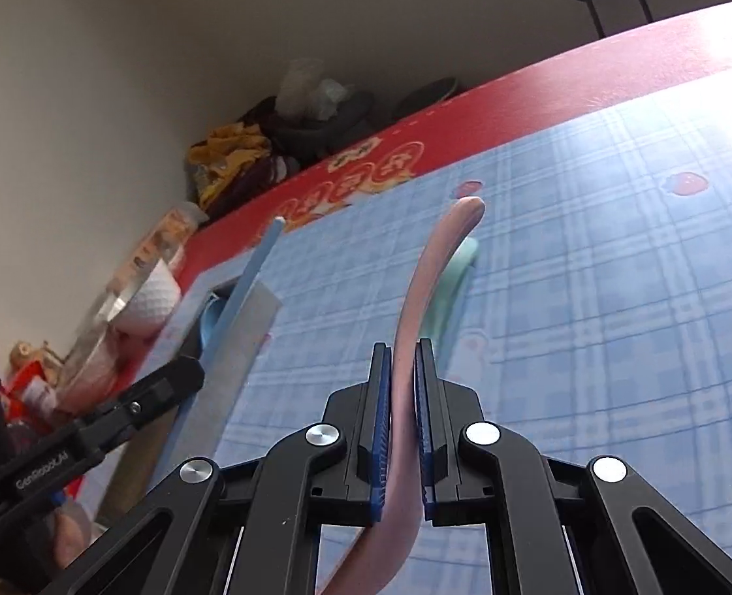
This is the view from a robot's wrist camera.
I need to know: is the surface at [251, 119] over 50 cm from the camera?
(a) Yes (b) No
a
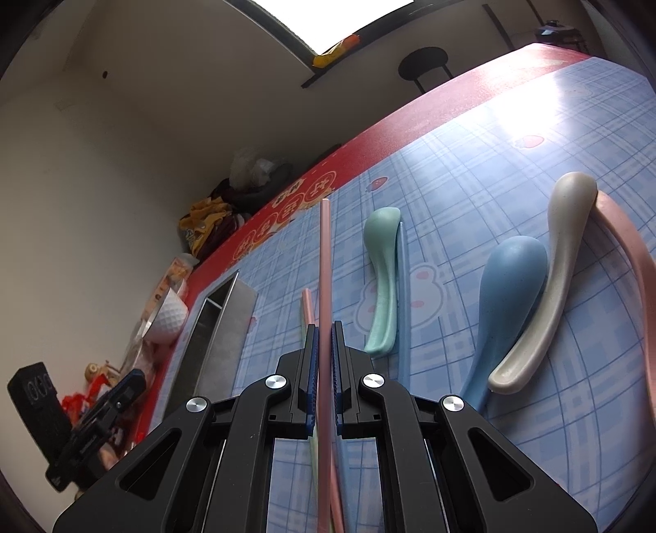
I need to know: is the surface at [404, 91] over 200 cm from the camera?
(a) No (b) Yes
a
